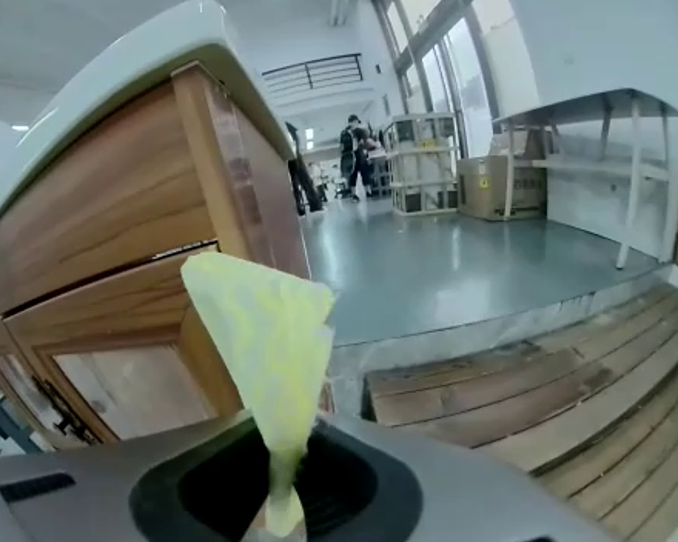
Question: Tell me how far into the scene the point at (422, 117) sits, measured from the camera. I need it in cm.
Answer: 192.5 centimetres

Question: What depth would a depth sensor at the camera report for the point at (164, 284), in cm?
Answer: 9.0 centimetres

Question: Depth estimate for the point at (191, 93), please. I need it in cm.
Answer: 6.4 centimetres

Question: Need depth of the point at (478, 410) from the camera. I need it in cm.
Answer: 46.8 centimetres

